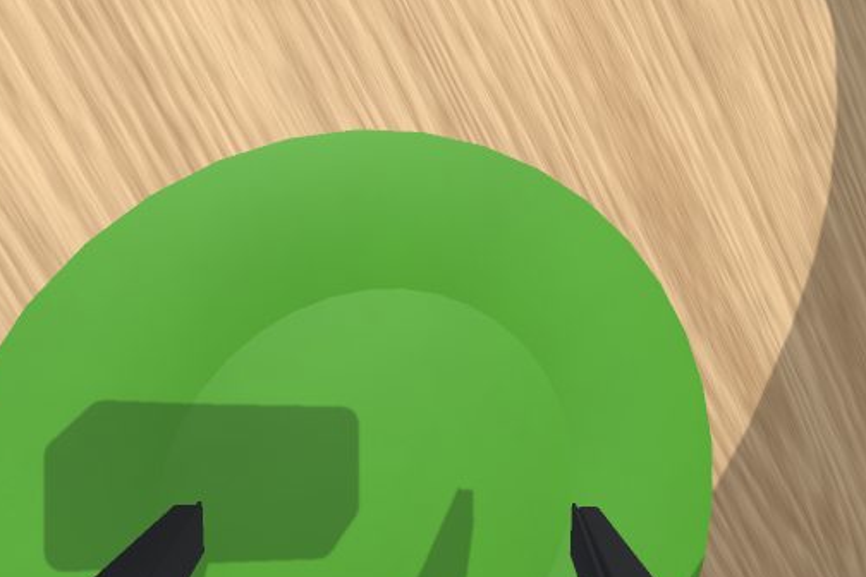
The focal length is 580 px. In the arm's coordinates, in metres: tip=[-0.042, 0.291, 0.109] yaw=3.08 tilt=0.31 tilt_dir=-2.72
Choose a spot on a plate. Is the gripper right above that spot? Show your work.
Plate: at (334, 400)
Going straight down, the gripper lands at: (346, 420)
Error right in the picture ≈ -0.003 m
Error up in the picture ≈ 0.007 m
Picture right, in the arm's axes = (cos(yaw), sin(yaw)) = (cos(3.08), sin(3.08)) = (-0.998, 0.062)
Picture up, in the arm's axes = (-sin(yaw), cos(yaw)) = (-0.062, -0.998)
Move = error right × picture right + error up × picture up = -0.003 × (-0.998, 0.062) + 0.007 × (-0.062, -0.998) = (0.003, -0.007) m
Target = tip + move = (-0.042, 0.291) + (0.003, -0.007) = (-0.039, 0.284) m
Distance to move = √(0.003² + (-0.007)²) = 0.008 m
Lined up (within 0.02 m)? 0.008 < 0.02, so yes
